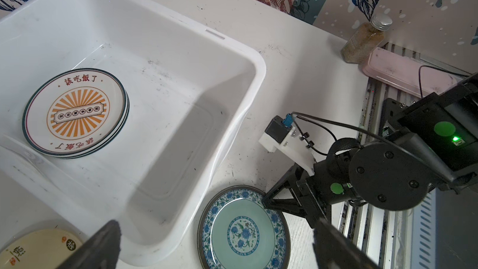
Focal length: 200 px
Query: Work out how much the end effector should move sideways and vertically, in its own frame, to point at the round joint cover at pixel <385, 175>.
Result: 16 centimeters to the right and 4 centimeters down
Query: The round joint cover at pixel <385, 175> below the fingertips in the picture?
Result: no
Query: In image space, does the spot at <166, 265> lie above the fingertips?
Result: no
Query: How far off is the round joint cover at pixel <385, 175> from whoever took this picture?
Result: 19 centimeters
